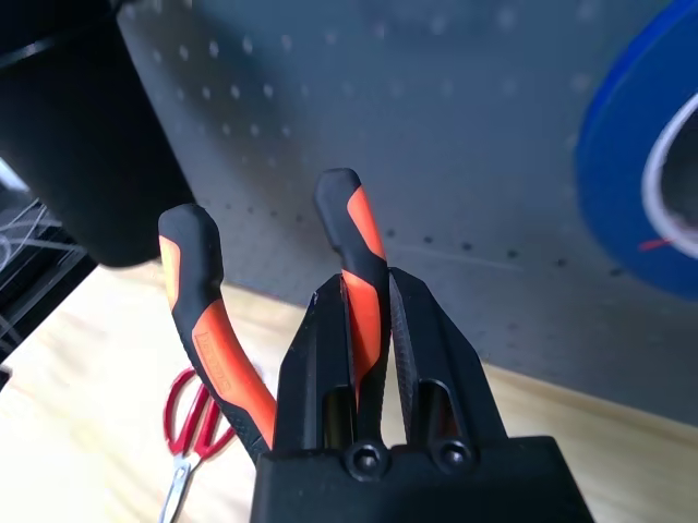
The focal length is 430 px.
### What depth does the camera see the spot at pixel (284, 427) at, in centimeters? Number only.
8.1

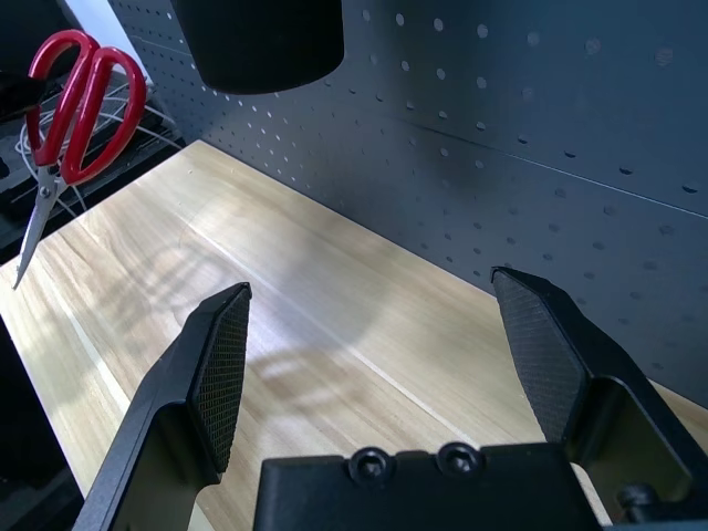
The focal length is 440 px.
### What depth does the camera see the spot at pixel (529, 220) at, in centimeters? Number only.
26.2

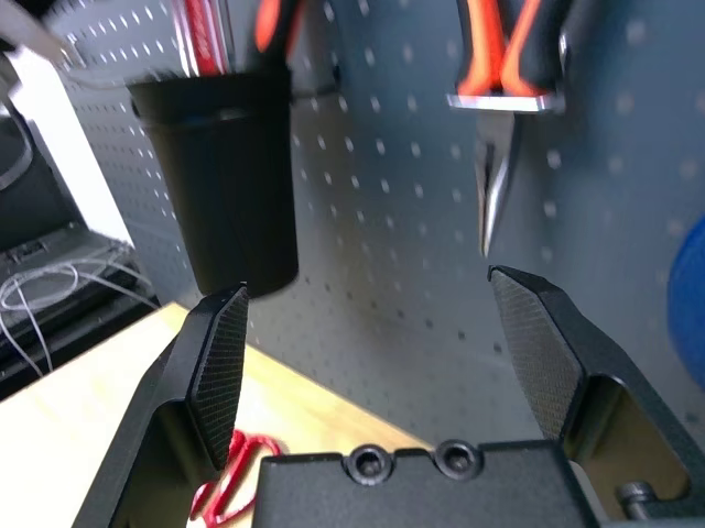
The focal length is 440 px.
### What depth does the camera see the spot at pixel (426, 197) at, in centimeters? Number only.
26.4

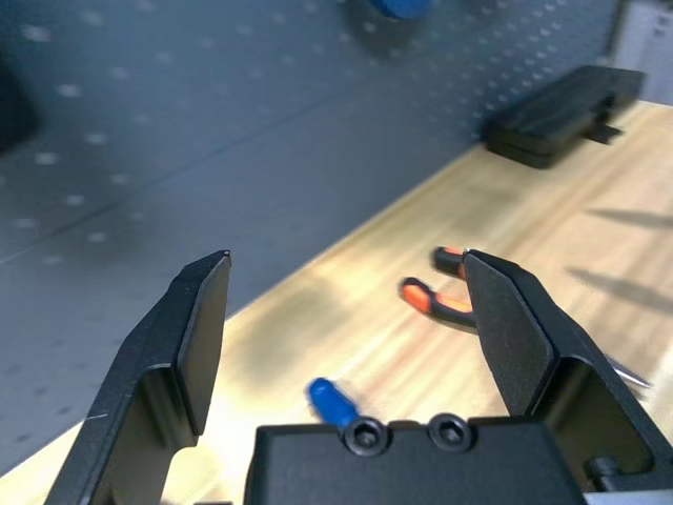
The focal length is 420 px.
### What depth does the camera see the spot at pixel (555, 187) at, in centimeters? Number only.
41.3

